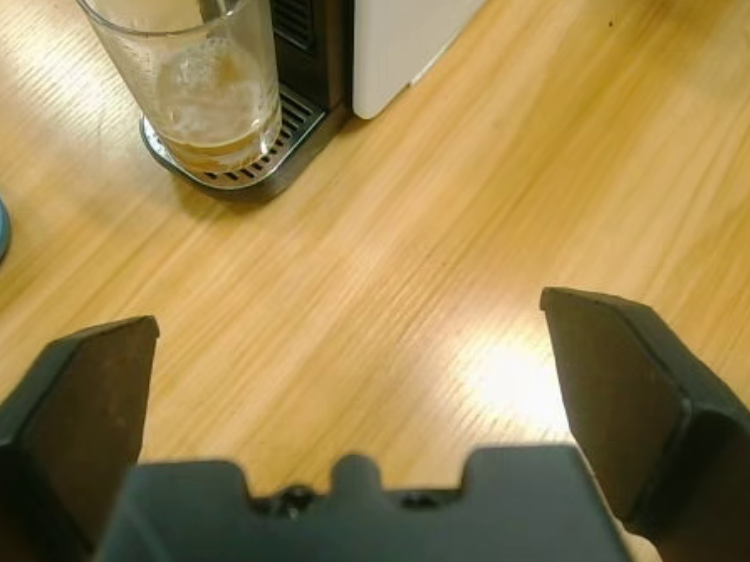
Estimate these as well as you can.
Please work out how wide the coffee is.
Around 54 mm
